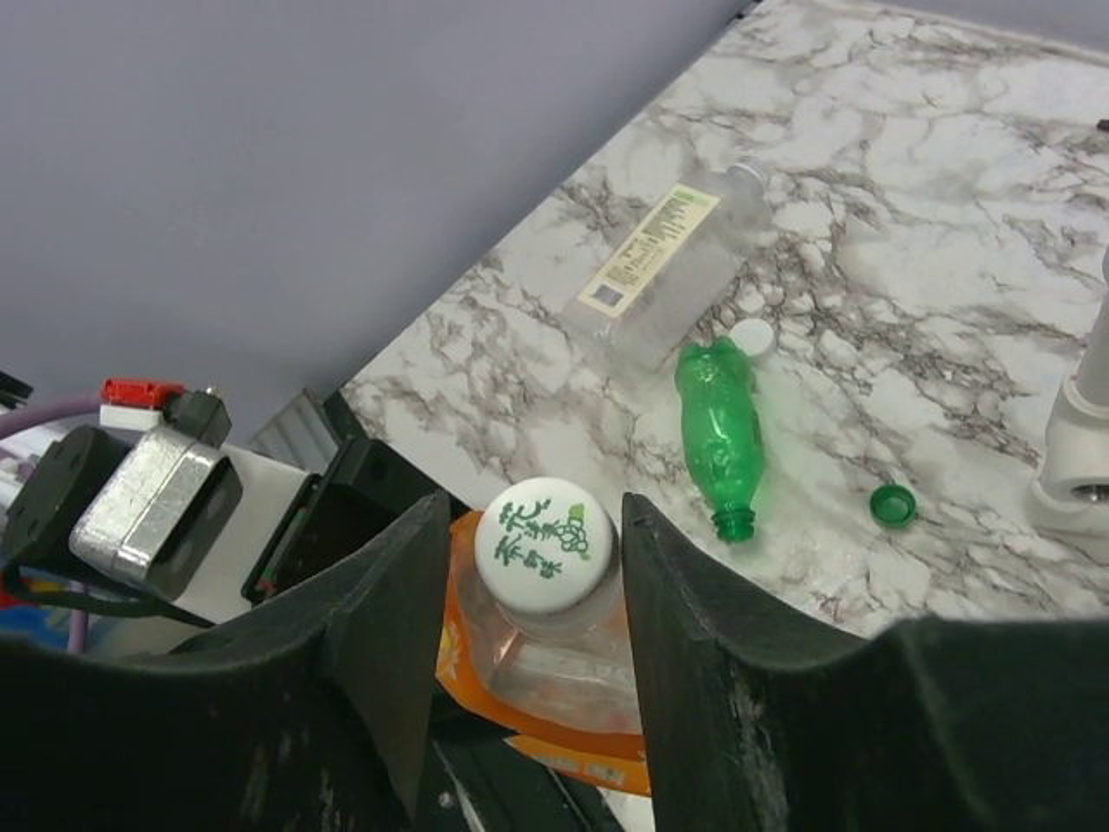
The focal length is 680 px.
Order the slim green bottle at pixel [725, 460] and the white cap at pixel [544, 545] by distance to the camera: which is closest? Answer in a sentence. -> Looking at the slim green bottle at pixel [725, 460] and the white cap at pixel [544, 545], what sits nearer the lens is the white cap.
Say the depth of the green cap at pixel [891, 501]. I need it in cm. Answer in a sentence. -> Seen from the camera, the green cap at pixel [891, 501] lies at a depth of 47.8 centimeters.
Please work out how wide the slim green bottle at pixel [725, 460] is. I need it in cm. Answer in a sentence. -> The breadth of the slim green bottle at pixel [725, 460] is about 5.5 centimeters.
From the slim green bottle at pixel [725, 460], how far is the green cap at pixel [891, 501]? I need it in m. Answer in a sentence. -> Taking depth into account, the slim green bottle at pixel [725, 460] and the green cap at pixel [891, 501] are 0.119 meters apart.
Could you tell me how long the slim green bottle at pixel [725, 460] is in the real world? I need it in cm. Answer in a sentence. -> Judging from the image, the slim green bottle at pixel [725, 460] is about 15.0 centimeters long.
